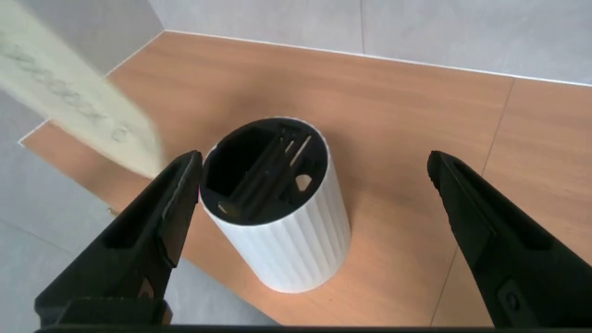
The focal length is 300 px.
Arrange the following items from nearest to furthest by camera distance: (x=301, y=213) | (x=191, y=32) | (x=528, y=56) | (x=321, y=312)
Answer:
1. (x=301, y=213)
2. (x=321, y=312)
3. (x=528, y=56)
4. (x=191, y=32)

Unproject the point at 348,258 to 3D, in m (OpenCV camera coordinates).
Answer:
(0.079, 0.136, 0.453)

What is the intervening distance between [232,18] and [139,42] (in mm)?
372

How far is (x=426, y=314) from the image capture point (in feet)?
1.26

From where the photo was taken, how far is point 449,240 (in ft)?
1.44

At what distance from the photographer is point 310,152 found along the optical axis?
335 millimetres

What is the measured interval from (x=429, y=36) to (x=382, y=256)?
0.47 metres

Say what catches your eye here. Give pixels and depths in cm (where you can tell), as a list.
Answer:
- blade (83,102)
- holder (287,250): 33.0 cm

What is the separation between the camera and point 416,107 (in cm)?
62.5

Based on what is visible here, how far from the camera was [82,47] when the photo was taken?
90.7 cm

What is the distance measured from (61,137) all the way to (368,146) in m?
0.88

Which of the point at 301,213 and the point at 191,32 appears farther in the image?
the point at 191,32

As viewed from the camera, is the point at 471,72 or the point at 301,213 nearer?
the point at 301,213

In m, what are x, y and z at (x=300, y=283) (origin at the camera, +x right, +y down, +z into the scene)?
(0.006, 0.154, 0.401)

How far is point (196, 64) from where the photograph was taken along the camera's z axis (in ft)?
3.16

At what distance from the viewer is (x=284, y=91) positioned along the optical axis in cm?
77.7

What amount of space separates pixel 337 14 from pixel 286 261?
60.0 cm

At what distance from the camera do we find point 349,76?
735mm
